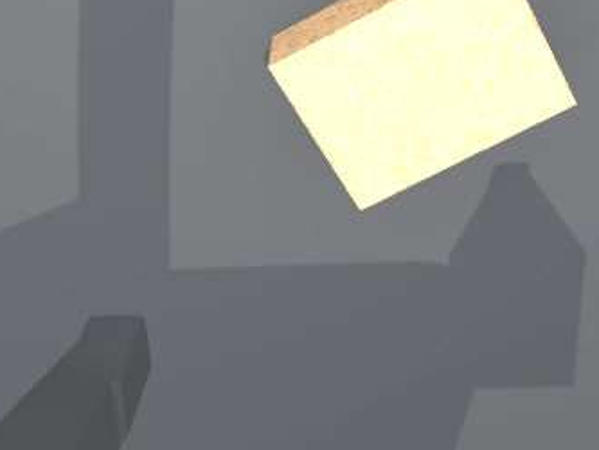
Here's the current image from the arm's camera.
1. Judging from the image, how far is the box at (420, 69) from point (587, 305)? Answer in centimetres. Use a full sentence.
The real-world distance between the box at (420, 69) and point (587, 305) is approximately 11.0 cm.
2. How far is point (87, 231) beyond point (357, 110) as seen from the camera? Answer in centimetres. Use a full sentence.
In this image, point (87, 231) is behind point (357, 110) by roughly 4.8 cm.
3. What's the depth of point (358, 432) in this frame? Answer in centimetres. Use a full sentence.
The photo places point (358, 432) at a depth of 32.2 cm.
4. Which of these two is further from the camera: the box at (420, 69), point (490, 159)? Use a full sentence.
For the box at (420, 69) versus point (490, 159), the deeper object is point (490, 159).
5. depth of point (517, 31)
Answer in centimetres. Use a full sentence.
Judging by eye, point (517, 31) is 22.2 cm from the camera.
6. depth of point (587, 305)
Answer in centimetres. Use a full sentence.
The z-distance from the camera to point (587, 305) is 29.3 cm.
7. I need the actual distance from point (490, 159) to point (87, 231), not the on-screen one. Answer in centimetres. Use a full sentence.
The Euclidean distance from point (490, 159) to point (87, 231) measures 11.9 cm.
